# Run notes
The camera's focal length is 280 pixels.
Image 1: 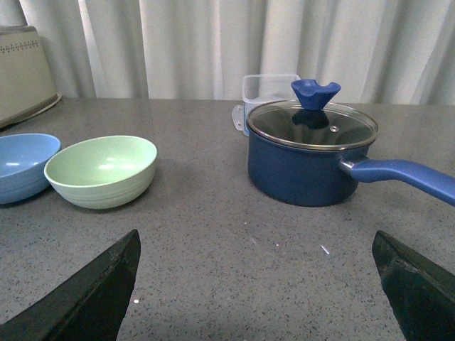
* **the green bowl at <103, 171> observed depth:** 41.9cm
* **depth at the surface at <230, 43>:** 69.3cm
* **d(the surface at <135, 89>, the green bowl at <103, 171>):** 45.5cm
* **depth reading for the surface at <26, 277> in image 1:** 27.1cm
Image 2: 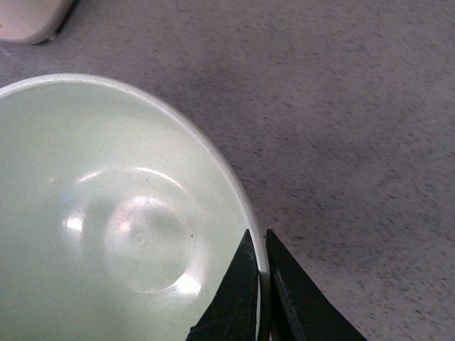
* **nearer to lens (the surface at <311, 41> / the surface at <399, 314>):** The surface at <399, 314>
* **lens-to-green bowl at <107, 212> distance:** 14.8cm
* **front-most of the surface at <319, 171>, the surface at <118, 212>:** The surface at <118, 212>
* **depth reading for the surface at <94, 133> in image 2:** 12.8cm
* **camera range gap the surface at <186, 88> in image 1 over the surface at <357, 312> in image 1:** 54.3cm
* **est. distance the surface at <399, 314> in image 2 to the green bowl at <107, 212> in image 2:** 21.7cm
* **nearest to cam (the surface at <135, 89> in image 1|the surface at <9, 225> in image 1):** The surface at <9, 225> in image 1
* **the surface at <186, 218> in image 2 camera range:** 14.1cm
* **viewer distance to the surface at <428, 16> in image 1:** 64.4cm
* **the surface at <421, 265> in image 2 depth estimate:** 21.2cm
